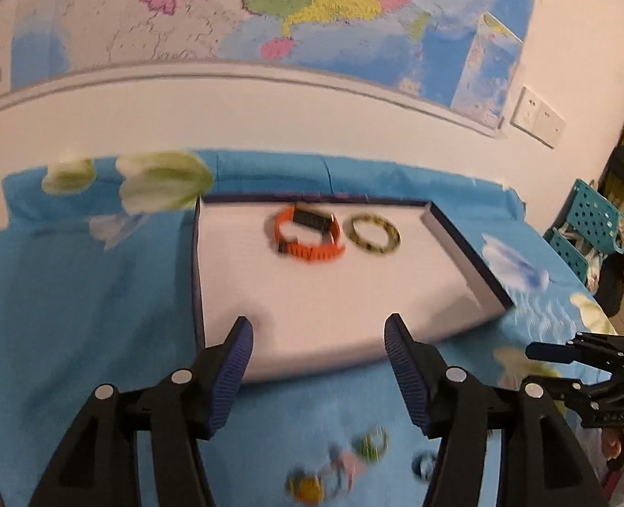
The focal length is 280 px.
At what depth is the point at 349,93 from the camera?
0.314 meters

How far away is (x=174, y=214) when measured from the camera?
27.0cm

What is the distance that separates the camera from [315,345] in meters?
0.204

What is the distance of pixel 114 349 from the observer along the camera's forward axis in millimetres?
156

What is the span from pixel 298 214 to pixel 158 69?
0.758 ft

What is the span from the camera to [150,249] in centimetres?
23.0

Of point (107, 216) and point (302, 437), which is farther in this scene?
point (107, 216)

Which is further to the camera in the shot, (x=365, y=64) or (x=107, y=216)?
(x=365, y=64)

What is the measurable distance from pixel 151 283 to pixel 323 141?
10.66 inches

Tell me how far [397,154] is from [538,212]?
636 millimetres

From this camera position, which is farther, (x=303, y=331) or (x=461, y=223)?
(x=461, y=223)

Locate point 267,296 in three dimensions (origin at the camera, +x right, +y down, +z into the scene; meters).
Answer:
(-0.036, 0.035, 0.226)

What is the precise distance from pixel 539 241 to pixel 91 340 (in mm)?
712

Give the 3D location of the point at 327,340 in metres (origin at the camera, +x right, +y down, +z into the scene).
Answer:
(0.012, 0.067, 0.209)

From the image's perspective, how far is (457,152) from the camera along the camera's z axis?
426 mm

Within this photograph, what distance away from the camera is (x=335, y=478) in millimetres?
132

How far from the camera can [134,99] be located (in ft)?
0.777
